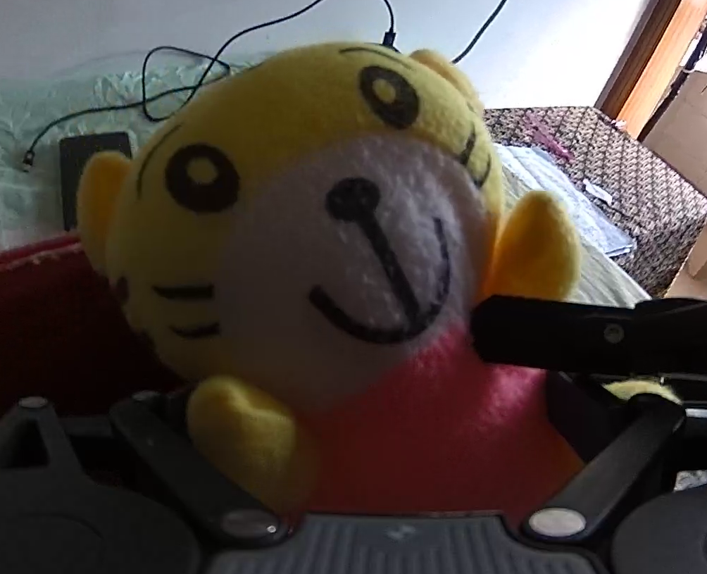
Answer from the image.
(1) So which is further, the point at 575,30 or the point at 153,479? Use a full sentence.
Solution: Comparing how far the point at 575,30 and the point at 153,479 are from the camera, the farther is the point at 575,30.
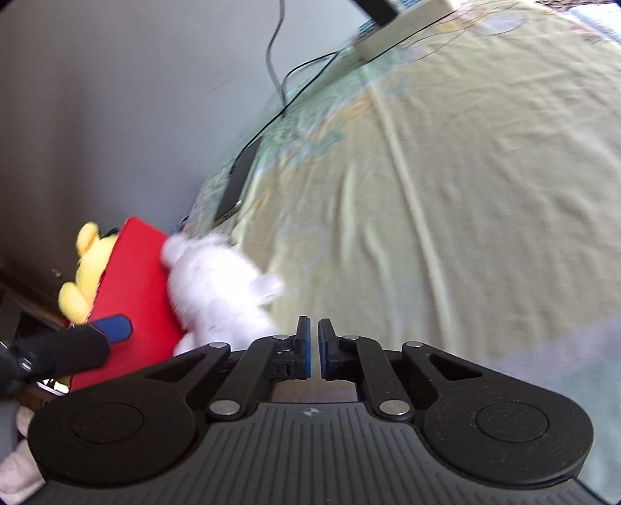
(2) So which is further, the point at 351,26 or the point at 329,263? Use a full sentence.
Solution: Comparing how far the point at 351,26 and the point at 329,263 are from the camera, the farther is the point at 351,26.
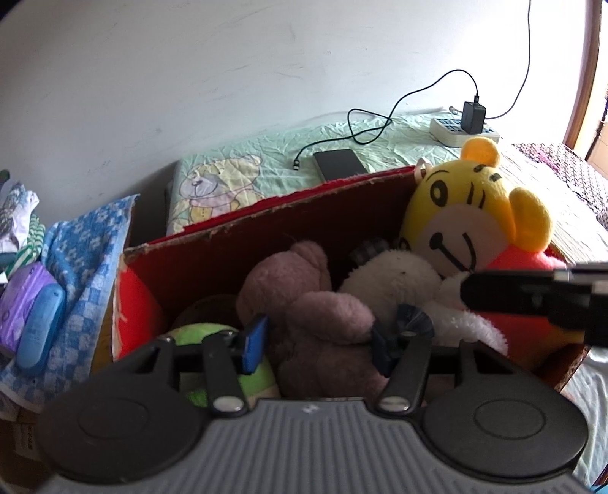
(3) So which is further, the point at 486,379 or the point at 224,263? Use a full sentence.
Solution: Comparing how far the point at 486,379 and the point at 224,263 are from the camera, the farther is the point at 224,263.
